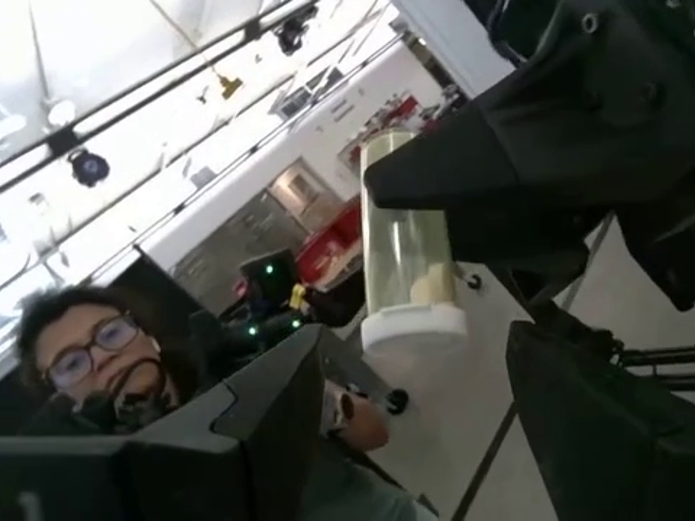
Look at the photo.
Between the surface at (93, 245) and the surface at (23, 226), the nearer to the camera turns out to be the surface at (23, 226).
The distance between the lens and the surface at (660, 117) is 0.11 m.
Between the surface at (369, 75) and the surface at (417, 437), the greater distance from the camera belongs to the surface at (369, 75).
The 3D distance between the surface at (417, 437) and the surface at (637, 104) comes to 2.96 m.
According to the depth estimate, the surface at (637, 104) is 0.11 m from the camera.
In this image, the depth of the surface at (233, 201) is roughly 4.79 m.
